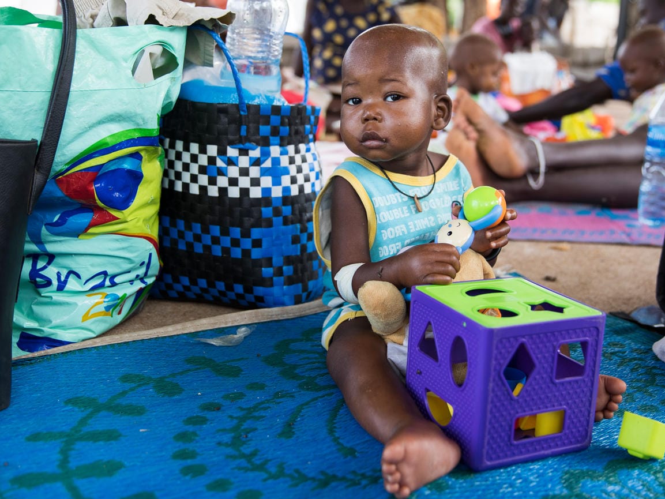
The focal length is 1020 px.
Input: How far off is the black and white checkered basket located at column 240, row 206 from whoever took this picture?
1. 504 cm
2. 135 cm
3. 261 cm
4. 974 cm
Output: 2
Input: Distance from camera: which is greater, the purple shape sorter cube located at column 505, row 368 or the clear plastic water bottle located at column 662, row 153?
1. the clear plastic water bottle
2. the purple shape sorter cube
Output: 1
Input: Which is nearer to us in this shot, the teal tote bag located at column 86, row 167 or the green lid of toy cube located at column 508, row 302?
1. the green lid of toy cube
2. the teal tote bag
Output: 1
